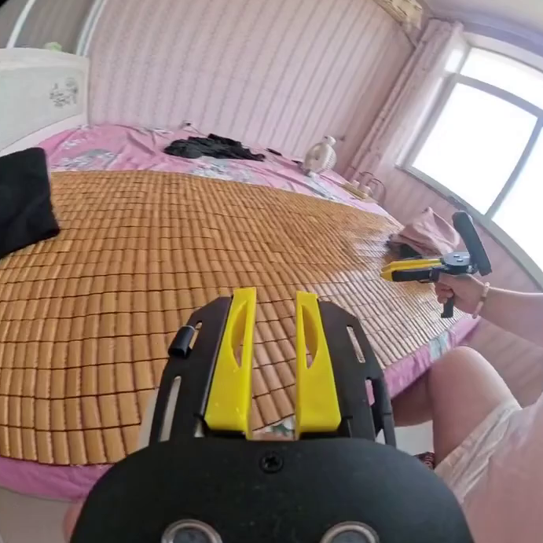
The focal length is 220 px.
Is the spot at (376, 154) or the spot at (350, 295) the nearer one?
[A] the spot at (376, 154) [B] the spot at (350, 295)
[B] the spot at (350, 295)
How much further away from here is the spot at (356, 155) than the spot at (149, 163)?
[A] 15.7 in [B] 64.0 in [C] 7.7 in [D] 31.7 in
[B] 64.0 in
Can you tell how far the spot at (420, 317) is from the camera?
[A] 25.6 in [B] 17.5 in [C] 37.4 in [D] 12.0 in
[A] 25.6 in
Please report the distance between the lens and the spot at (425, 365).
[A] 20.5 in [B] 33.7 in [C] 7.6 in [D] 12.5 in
[A] 20.5 in
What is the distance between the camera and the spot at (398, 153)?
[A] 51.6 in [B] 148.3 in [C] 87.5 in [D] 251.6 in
[C] 87.5 in
